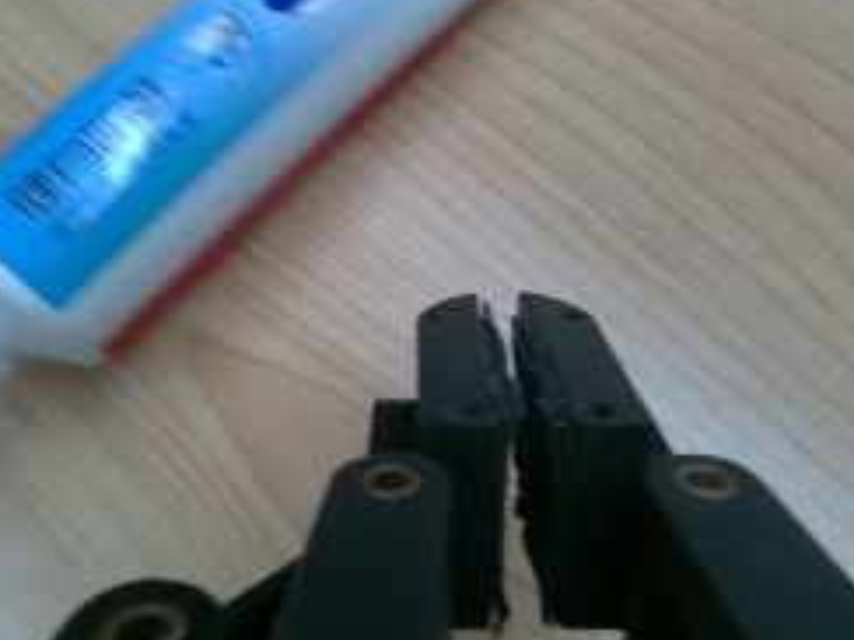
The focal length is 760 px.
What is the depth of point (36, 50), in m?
0.18
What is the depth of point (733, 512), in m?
0.07
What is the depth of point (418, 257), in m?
0.15
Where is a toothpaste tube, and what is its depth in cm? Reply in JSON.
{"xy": [103, 211], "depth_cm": 12.5}
